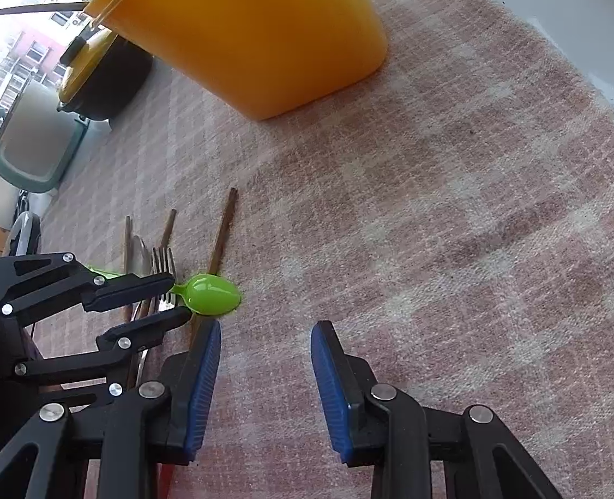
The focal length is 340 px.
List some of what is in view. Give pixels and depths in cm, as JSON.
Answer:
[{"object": "green spoon", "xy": [214, 293], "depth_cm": 18.5}]

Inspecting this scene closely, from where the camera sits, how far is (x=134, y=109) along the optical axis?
36.9 cm

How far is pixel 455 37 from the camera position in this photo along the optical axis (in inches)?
6.51

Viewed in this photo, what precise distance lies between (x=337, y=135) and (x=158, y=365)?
0.192m

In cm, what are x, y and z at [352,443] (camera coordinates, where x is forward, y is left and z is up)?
(6.9, -1.2, -4.5)

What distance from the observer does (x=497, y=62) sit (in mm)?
148

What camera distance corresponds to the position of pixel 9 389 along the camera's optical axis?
0.333 feet

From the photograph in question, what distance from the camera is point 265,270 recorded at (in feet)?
0.615

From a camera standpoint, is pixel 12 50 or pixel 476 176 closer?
pixel 476 176

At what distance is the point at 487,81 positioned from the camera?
149mm

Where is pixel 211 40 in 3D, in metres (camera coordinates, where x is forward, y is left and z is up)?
(0.145, 0.047, 0.110)

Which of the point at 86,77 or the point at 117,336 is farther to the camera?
the point at 86,77

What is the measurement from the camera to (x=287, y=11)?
135 millimetres

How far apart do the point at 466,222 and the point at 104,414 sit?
0.494ft

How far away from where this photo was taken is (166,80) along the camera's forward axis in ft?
1.121

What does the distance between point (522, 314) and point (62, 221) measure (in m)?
0.528

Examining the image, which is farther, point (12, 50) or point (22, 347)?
point (12, 50)

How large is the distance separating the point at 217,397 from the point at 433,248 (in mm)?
142
